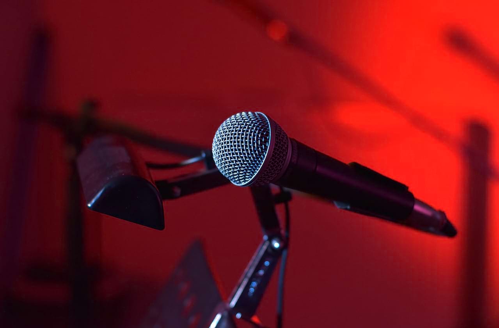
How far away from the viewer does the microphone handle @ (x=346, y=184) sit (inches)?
19.6 in

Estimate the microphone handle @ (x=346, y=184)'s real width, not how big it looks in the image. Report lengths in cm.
3.4 cm

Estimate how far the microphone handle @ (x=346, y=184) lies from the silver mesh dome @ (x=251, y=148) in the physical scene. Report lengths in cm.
8.2 cm

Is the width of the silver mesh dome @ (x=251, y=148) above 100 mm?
no

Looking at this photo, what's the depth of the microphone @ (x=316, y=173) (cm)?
48.2 cm

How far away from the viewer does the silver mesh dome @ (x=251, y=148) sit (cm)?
46.6 cm

